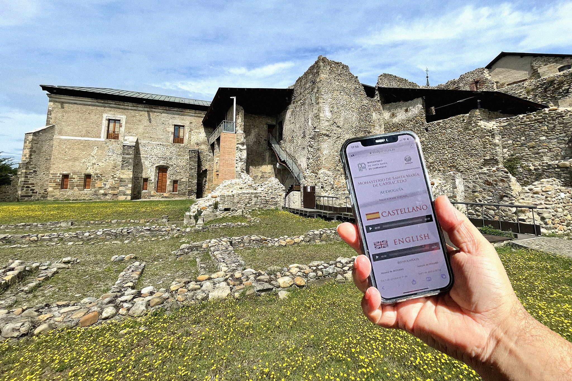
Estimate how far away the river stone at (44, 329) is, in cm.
342.6
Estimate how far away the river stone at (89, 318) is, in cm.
368.2
